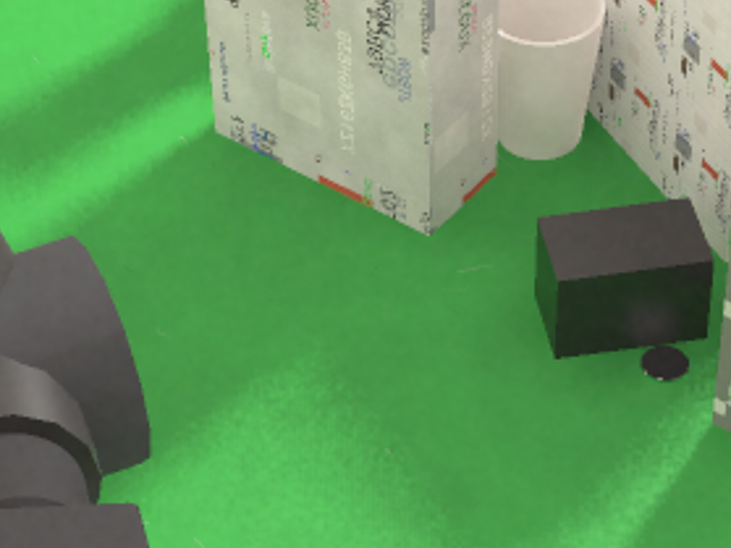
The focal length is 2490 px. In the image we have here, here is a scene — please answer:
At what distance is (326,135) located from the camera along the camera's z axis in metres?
1.36

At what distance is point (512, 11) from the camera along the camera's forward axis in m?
1.38

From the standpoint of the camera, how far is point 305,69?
1.34 meters

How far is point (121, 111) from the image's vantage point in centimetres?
143.8
